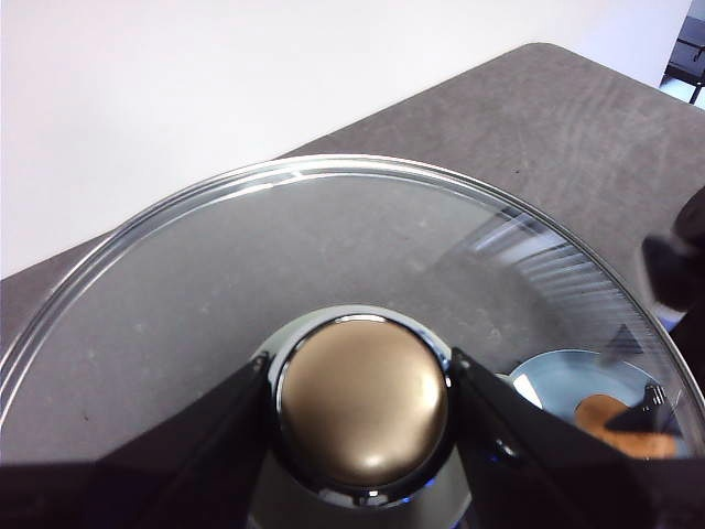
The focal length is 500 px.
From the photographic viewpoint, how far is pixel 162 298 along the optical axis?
0.647 metres

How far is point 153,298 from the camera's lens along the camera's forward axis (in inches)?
25.56

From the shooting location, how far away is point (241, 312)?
0.614m

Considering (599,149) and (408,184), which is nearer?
(408,184)

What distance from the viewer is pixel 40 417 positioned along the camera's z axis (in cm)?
56.1

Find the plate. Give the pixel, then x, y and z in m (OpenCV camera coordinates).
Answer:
[551,379], at (0.192, 0.115, 0.506)

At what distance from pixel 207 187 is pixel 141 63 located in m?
0.525

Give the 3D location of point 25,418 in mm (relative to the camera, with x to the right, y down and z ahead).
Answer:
(-375, 172, 562)

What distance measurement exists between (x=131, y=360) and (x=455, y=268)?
41.4 centimetres

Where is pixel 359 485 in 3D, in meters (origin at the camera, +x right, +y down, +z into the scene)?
(0.000, 0.042, 0.095)

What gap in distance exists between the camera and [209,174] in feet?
2.561

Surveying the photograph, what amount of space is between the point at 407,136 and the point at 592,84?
15.80 inches

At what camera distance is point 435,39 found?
0.916m

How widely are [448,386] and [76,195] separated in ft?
2.278

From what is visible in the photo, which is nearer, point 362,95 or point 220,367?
point 220,367

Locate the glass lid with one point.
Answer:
(209, 276)

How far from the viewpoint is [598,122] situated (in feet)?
2.930

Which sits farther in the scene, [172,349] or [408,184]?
[172,349]

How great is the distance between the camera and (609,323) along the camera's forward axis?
204mm
